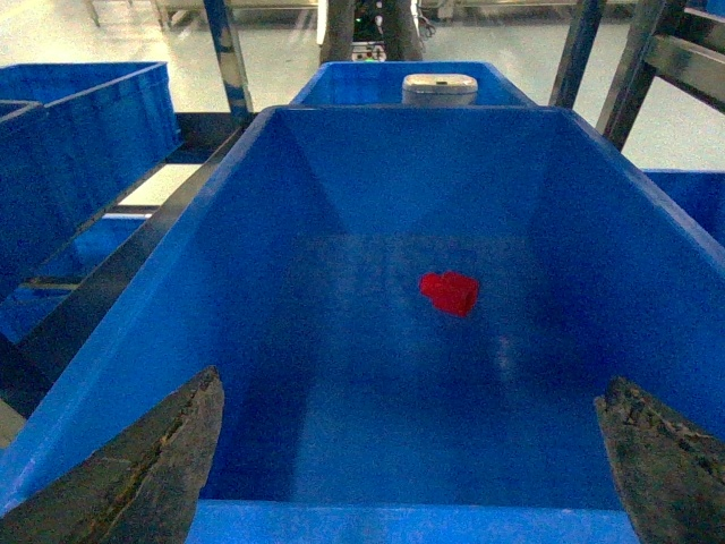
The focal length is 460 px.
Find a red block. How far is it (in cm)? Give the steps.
Position in the image: (450, 291)
Edge pixels: (419, 280), (476, 302)
Size in pixels = sqrt((476 - 419)**2 + (302 - 280)**2) = 61 px
True size ~ 6.5 cm
Depth = focal length * true size / size in pixels = 460 * 6.5 / 61 = 49.0 cm
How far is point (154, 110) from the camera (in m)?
0.884
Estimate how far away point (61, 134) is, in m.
0.612
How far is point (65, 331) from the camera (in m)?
0.425
